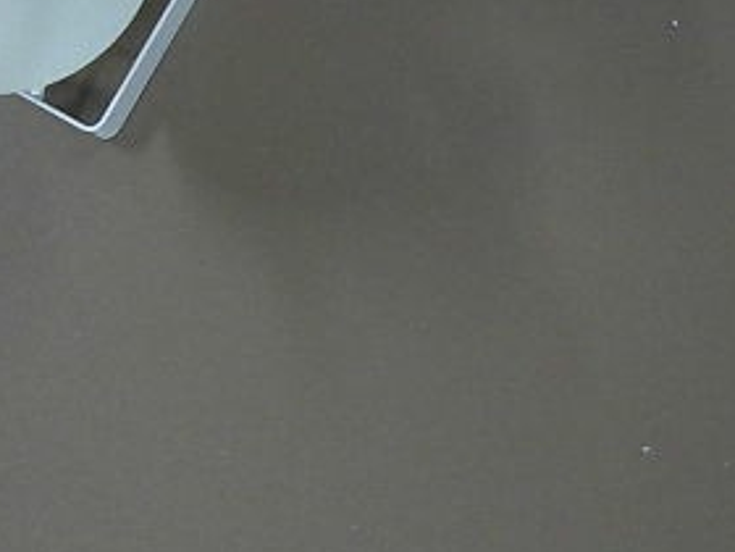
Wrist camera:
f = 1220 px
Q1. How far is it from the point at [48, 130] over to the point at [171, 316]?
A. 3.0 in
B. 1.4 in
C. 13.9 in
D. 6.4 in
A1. A. 3.0 in

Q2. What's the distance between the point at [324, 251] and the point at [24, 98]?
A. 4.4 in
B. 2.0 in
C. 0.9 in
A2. A. 4.4 in

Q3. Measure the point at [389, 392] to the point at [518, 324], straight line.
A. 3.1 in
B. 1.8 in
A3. B. 1.8 in

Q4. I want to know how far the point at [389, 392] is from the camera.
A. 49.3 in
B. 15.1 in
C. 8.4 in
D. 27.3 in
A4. B. 15.1 in

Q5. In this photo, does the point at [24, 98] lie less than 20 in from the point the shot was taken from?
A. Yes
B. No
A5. A. Yes

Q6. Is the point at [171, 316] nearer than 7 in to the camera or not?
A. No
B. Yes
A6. A. No

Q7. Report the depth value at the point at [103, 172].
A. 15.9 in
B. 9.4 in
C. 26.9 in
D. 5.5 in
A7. A. 15.9 in

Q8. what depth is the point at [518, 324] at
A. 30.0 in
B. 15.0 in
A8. B. 15.0 in

